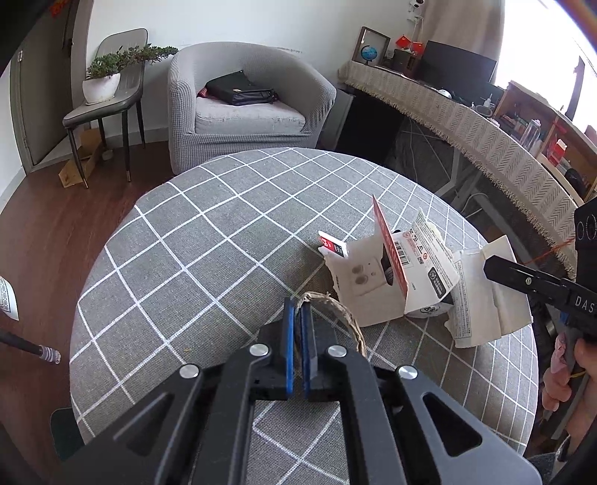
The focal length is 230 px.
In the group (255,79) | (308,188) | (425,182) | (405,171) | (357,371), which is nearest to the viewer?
(357,371)

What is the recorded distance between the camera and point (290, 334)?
0.09 m

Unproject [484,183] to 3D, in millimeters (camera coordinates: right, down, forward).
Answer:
(883, -300, 775)

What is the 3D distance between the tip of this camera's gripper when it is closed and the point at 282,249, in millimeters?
52

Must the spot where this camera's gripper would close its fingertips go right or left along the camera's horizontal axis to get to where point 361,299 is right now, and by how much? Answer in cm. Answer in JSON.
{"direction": "right", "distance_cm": 4.5}

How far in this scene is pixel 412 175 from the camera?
1384 mm

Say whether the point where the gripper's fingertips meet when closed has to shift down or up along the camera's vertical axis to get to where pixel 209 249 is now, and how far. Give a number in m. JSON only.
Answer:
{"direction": "up", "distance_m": 0.033}

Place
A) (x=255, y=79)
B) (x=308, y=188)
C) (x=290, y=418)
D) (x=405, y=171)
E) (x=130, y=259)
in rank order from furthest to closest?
(x=405, y=171), (x=255, y=79), (x=308, y=188), (x=130, y=259), (x=290, y=418)

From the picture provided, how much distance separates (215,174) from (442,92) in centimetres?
111.3

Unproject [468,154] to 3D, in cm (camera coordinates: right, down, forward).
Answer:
(64.3, -34.9, 63.0)

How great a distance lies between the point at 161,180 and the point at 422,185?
1.54 m

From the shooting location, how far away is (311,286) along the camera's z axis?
15.5cm

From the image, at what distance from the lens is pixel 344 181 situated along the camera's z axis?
259 millimetres

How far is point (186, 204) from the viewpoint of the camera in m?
0.17

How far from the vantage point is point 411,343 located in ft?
0.46

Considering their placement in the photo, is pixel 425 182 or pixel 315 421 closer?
pixel 315 421

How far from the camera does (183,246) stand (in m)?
0.15

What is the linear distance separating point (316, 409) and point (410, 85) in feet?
4.02

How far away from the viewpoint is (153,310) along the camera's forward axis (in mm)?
115

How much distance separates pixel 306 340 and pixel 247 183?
0.17m

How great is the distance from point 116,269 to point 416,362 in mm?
217

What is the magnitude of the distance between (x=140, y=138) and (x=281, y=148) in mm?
1451

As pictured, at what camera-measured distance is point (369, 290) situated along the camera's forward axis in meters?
0.15

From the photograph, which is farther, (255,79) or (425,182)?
(425,182)

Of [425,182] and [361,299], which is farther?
[425,182]

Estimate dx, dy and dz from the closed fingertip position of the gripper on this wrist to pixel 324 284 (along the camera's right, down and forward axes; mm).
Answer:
(20, -9, 28)

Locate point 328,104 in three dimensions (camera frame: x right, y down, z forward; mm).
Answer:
(138, -619, 852)
